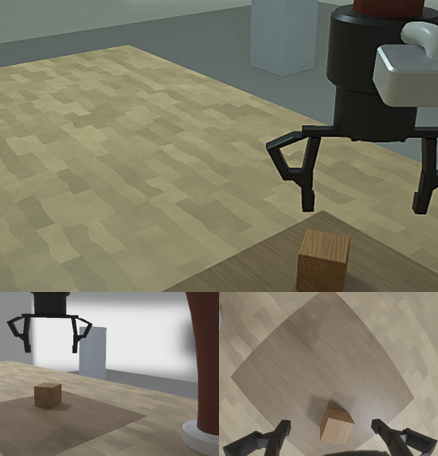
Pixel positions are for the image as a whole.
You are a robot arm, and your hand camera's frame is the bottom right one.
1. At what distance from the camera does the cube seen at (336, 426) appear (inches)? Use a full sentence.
The camera is separated from the cube seen at (336, 426) by 8.3 inches.
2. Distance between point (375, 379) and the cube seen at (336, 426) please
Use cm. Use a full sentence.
Measured in 3D, the distance from point (375, 379) to the cube seen at (336, 426) is 11.3 centimetres.
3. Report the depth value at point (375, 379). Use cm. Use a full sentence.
The z-distance from the camera to point (375, 379) is 25.3 centimetres.
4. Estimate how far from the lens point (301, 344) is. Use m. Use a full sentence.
The camera is separated from point (301, 344) by 0.235 metres.
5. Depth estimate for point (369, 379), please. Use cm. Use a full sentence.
Point (369, 379) appears at a camera distance of 25.2 centimetres.
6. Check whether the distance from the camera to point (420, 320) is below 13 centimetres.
No.
